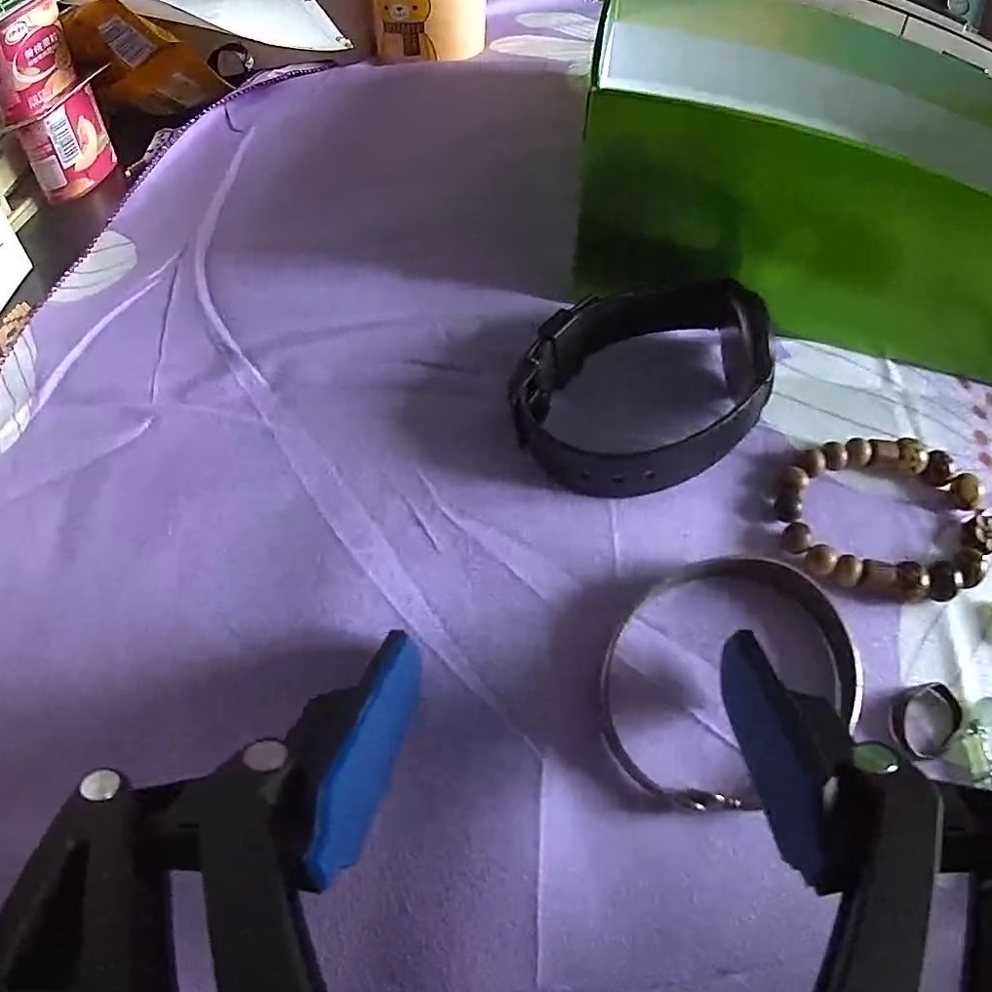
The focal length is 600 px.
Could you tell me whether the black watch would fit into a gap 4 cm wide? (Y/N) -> N
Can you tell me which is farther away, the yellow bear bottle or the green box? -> the yellow bear bottle
